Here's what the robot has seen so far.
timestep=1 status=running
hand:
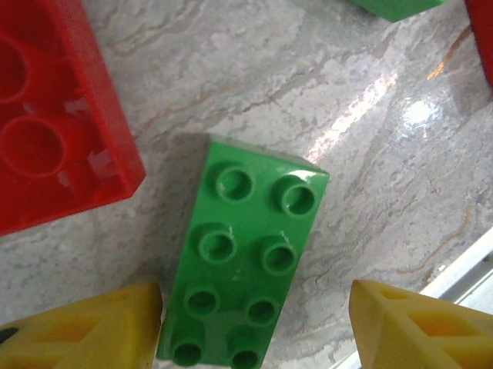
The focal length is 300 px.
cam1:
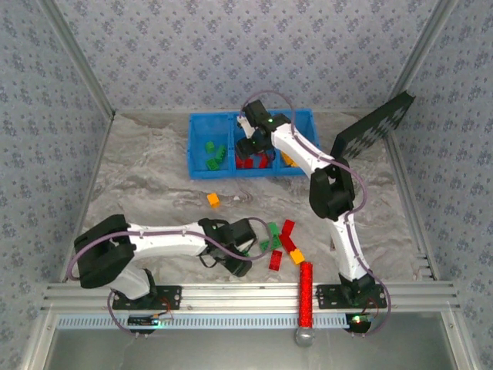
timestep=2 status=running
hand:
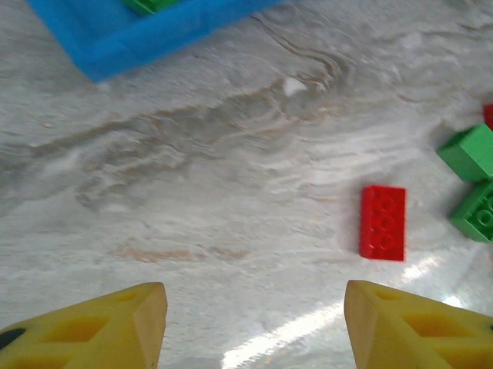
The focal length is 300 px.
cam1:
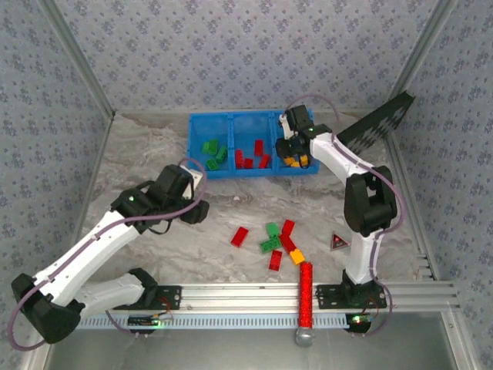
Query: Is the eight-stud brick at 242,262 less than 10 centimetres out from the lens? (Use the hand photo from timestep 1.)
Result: yes
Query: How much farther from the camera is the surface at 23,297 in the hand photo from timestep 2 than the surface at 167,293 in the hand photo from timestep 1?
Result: 15.9 centimetres
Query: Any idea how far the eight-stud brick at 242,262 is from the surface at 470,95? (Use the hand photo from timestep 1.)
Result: 9.1 centimetres
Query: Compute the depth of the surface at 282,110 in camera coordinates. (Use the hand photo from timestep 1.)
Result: 9.0 centimetres
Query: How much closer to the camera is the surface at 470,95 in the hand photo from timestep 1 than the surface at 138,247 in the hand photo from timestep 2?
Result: 17.1 centimetres
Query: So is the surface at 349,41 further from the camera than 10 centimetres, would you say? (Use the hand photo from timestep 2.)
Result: yes
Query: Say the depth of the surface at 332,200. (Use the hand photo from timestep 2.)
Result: 28.1 centimetres
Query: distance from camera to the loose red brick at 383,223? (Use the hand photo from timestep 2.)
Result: 26.1 centimetres
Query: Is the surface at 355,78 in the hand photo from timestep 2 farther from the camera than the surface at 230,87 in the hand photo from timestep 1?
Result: yes
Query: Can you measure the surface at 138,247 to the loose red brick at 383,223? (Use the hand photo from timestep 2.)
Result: 21.6 centimetres
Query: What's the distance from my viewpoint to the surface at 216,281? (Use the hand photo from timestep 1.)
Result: 8.0 centimetres
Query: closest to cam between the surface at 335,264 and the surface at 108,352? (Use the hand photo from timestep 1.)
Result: the surface at 108,352
